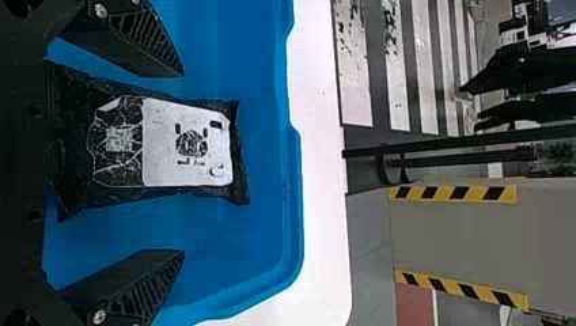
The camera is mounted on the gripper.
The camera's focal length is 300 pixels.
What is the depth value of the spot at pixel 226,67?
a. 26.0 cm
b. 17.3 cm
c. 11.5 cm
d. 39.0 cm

a

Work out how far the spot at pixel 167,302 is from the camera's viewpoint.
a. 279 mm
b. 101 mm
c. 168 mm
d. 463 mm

c

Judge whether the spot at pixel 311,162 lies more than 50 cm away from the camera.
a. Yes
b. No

b

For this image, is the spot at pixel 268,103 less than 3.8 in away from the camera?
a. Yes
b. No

b

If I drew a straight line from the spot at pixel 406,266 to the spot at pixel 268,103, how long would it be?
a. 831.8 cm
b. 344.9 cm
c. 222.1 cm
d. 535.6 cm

c

